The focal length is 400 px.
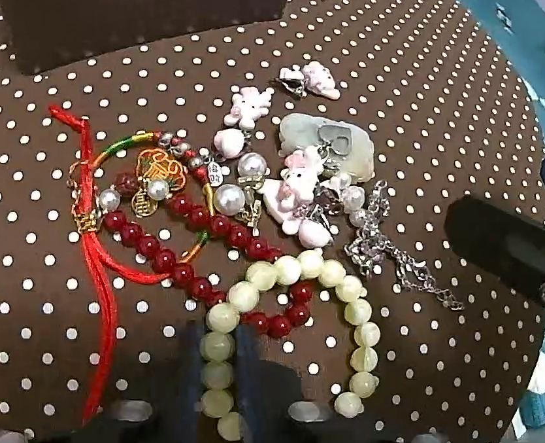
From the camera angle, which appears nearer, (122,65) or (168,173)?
(168,173)

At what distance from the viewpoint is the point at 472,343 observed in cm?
15.1

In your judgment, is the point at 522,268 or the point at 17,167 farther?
the point at 17,167

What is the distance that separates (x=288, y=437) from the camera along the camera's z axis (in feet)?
0.235

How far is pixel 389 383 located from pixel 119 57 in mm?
176

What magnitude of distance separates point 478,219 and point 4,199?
0.154 m

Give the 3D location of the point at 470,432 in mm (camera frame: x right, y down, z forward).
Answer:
(85, 85, 135)

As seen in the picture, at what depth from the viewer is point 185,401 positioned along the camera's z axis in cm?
7.9

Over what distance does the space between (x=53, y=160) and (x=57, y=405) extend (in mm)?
89

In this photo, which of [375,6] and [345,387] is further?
[375,6]

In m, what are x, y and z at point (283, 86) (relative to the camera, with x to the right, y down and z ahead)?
(0.006, -0.062, 0.177)

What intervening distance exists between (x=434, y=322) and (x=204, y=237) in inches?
3.83

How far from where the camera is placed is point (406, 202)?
169mm

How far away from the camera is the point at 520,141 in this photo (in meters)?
0.217

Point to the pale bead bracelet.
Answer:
[357,312]

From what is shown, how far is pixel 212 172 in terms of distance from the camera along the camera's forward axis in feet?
0.476

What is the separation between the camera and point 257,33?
189 millimetres

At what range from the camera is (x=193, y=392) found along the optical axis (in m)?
0.083
